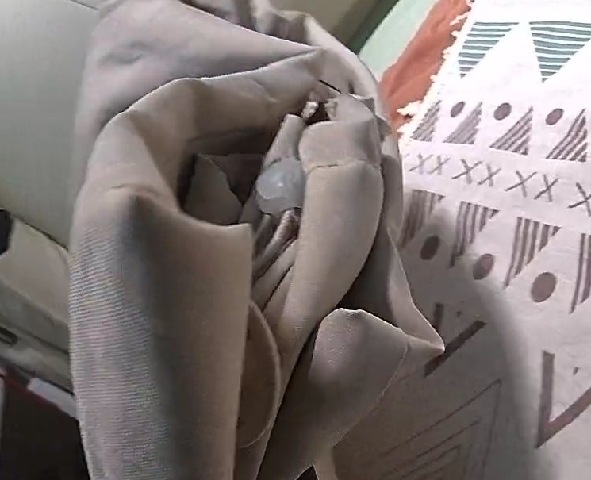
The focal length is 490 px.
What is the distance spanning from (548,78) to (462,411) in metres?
0.215

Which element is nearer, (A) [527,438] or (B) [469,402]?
(A) [527,438]

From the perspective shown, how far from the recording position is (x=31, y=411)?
43.2 centimetres

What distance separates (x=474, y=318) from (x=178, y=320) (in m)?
0.204

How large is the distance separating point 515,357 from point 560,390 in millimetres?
29

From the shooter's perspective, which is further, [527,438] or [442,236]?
[442,236]

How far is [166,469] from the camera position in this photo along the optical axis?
5.8cm

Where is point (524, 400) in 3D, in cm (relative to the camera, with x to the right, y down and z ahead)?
(10.2, 6.5, 18.8)

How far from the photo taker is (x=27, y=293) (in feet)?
1.281

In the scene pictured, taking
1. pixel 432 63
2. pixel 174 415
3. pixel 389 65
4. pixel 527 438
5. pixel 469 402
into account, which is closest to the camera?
pixel 174 415

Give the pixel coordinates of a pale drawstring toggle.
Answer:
[278, 178]

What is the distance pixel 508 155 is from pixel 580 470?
0.594 feet

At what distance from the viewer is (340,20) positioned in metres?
0.513

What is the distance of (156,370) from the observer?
58 millimetres

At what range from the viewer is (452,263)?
262mm

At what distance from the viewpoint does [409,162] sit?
1.102ft

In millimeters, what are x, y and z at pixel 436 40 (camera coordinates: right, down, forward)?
(127, -172, 389)

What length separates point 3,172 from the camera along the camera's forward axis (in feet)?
1.323
